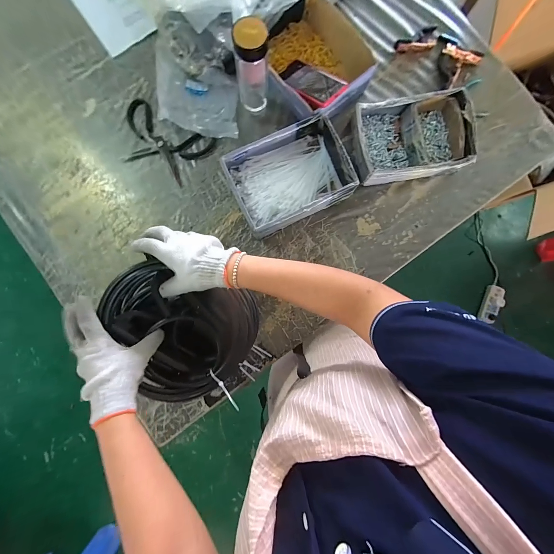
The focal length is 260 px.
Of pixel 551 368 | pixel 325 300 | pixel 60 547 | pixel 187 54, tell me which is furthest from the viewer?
pixel 60 547

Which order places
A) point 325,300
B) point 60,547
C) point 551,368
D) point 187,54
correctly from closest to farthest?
point 551,368 < point 325,300 < point 187,54 < point 60,547

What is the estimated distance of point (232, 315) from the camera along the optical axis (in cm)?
45.5

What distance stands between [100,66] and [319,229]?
66.1cm

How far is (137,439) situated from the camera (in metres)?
0.338

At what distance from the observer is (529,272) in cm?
128.3

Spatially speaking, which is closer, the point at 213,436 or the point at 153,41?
the point at 153,41

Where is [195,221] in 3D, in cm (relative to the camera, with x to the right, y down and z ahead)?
(-19.0, -13.0, 61.4)

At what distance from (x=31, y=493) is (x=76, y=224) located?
1.529 meters

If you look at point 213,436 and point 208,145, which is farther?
point 213,436

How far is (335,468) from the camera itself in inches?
8.26

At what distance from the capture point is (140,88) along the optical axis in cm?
63.1

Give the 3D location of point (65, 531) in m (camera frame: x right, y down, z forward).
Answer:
(-1.030, 1.239, 1.278)

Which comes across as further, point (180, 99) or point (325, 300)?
point (180, 99)

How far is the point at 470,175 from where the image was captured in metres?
0.646

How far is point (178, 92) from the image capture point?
61.5 cm

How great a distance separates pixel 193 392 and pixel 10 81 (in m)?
0.843

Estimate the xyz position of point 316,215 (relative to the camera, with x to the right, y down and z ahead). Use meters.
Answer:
(0.094, -0.146, 0.625)

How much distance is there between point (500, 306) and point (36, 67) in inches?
75.21

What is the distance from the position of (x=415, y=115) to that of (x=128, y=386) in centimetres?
78.0

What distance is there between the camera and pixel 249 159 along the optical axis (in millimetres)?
600

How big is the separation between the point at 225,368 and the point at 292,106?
61.2 centimetres

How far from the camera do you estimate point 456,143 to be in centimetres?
60.3
